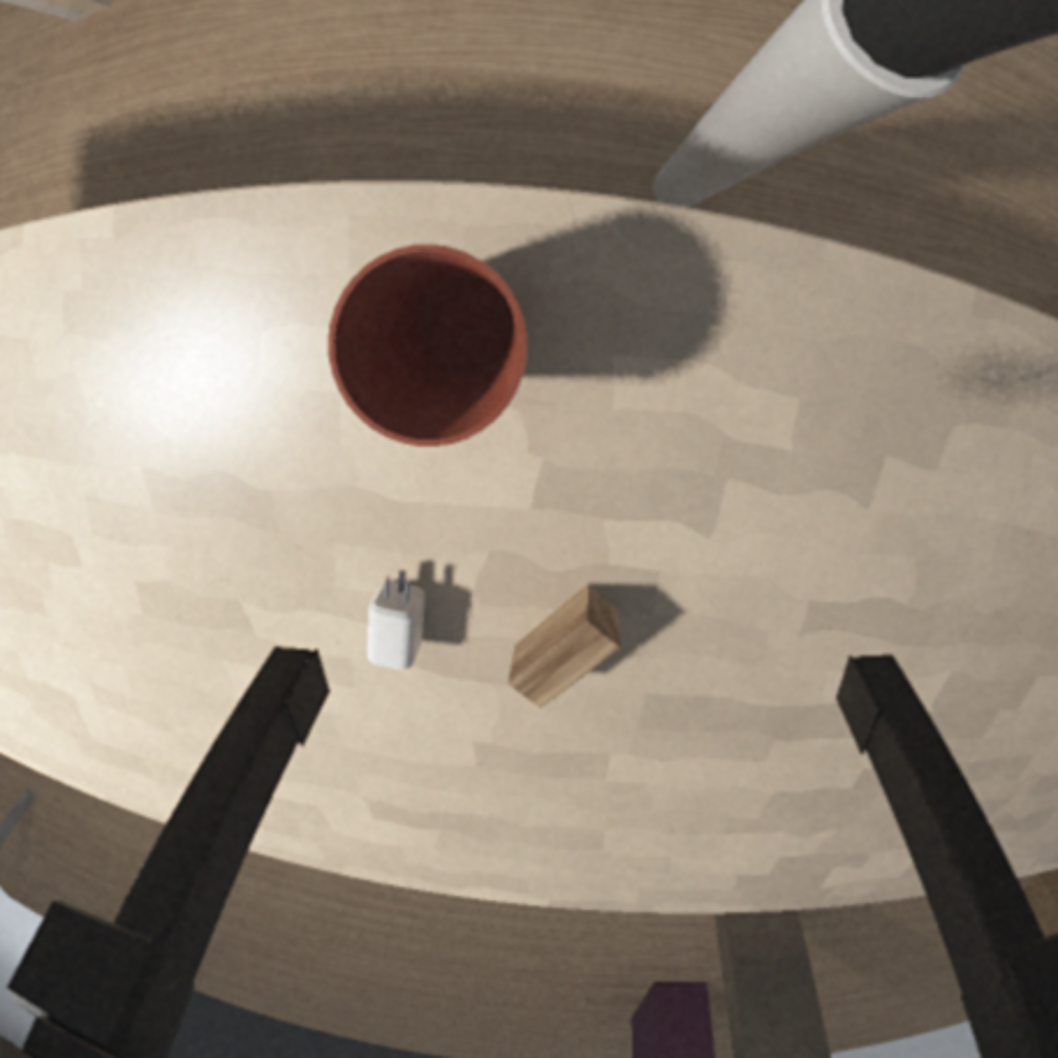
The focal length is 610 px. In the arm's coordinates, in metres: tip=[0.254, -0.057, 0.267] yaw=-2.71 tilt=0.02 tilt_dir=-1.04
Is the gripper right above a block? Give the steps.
Block: pixel (566, 647)
Spot straight below the gripper: (587, 403)
Error right in the image ≈ -0.010 m
Error up in the image ≈ -0.131 m
Image right, in the arm's axes = (cos(yaw), sin(yaw)) = (cos(-2.71), sin(-2.71)) = (-0.908, -0.418)
Image up, in the arm's axes = (-sin(yaw), cos(yaw)) = (0.418, -0.908)
Move = error right · image right + error up · image up = -0.010 · (-0.908, -0.418) + (-0.131) · (0.418, -0.908) = (-0.046, 0.123) m
Target = tip + move = (0.254, -0.057) + (-0.046, 0.123) = (0.208, 0.066) m
Length of the move = √((-0.046)² + 0.123²) = 0.131 m
Lined up (within 0.02 m)? 0.131 ≥ 0.02, so no
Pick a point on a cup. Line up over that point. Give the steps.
Cup: pixel (427, 346)
Spot straight below the gripper: (587, 403)
Error right in the image ≈ -0.087 m
Error up in the image ≈ 0.033 m
Image right, in the arm's axes = (cos(yaw), sin(yaw)) = (cos(-2.71), sin(-2.71)) = (-0.908, -0.418)
Image up, in the arm's axes = (-sin(yaw), cos(yaw)) = (0.418, -0.908)
Move = error right · image right + error up · image up = -0.087 · (-0.908, -0.418) + 0.033 · (0.418, -0.908) = (0.093, 0.006) m
Target = tip + move = (0.254, -0.057) + (0.093, 0.006) = (0.347, -0.051) m
Length of the move = √(0.093² + 0.006²) = 0.093 m
Lined up to begin with (within 0.02 m)? 0.093 ≥ 0.02, so no
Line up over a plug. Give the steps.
Plug: pixel (397, 623)
Spot straight below the gripper: (587, 403)
Error right in the image ≈ -0.111 m
Error up in the image ≈ -0.123 m
Image right, in the arm's axes = (cos(yaw), sin(yaw)) = (cos(-2.71), sin(-2.71)) = (-0.908, -0.418)
Image up, in the arm's axes = (-sin(yaw), cos(yaw)) = (0.418, -0.908)
Move = error right · image right + error up · image up = -0.111 · (-0.908, -0.418) + (-0.123) · (0.418, -0.908) = (0.049, 0.158) m
Target = tip + move = (0.254, -0.057) + (0.049, 0.158) = (0.303, 0.101) m
Length of the move = √(0.049² + 0.158²) = 0.165 m
Lined up to begin with (within 0.02 m)? 0.165 ≥ 0.02, so no
